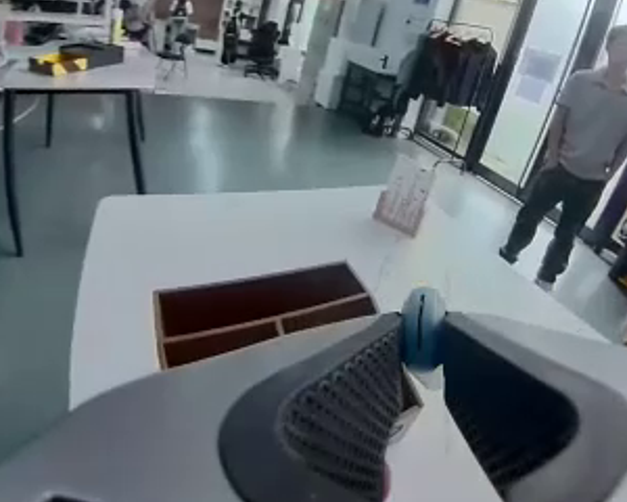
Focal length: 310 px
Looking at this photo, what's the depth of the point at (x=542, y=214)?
About 151.3 centimeters.
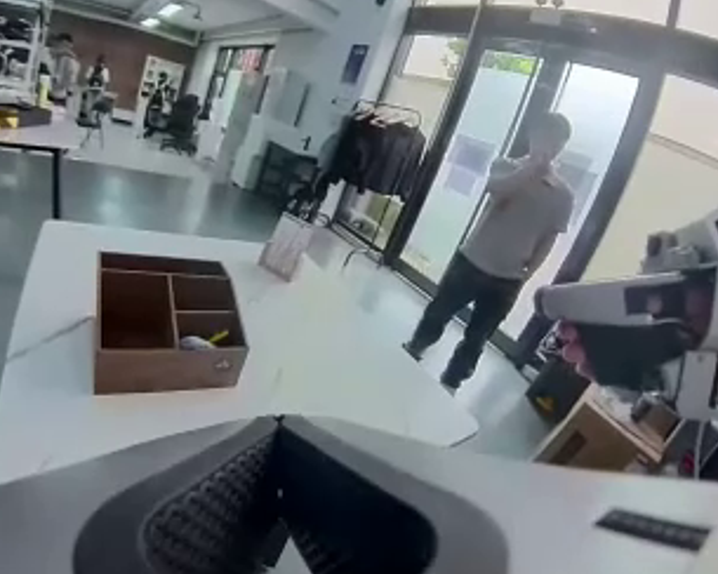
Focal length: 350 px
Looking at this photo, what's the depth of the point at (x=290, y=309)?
About 73.4 centimeters.
